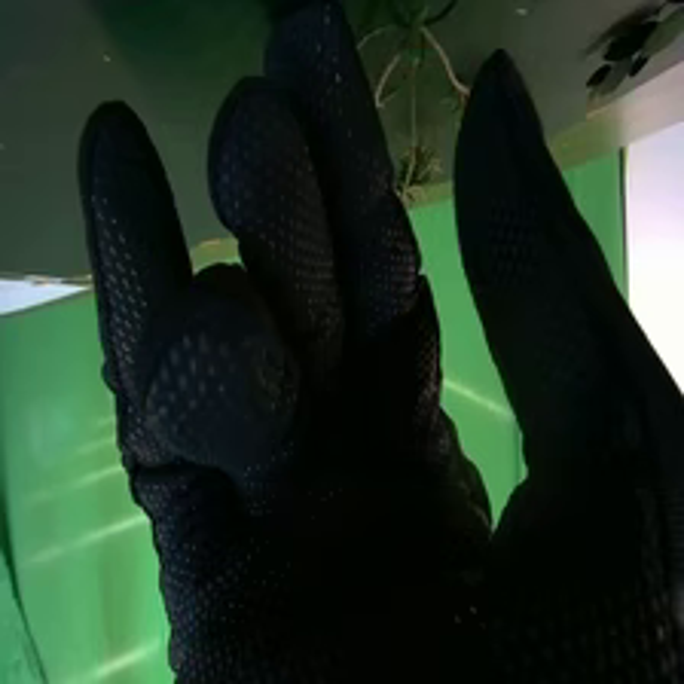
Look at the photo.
How far away does the point at 206,596 sit from the point where this was shot?
Answer: about 7.8 cm
For this image, determine the depth of the point at 413,444.
Answer: about 8.7 cm
Guess how far the point at 196,600 is from the lens.
Answer: about 7.8 cm
Measure the straight-line distance from the point at 413,444 to the point at 196,600.
Answer: about 5.5 cm
At what distance from the camera does the point at 276,508 appear?
Answer: about 7.7 cm
Q: distance between the point at 206,596 and the point at 276,508?
Answer: about 2.0 cm
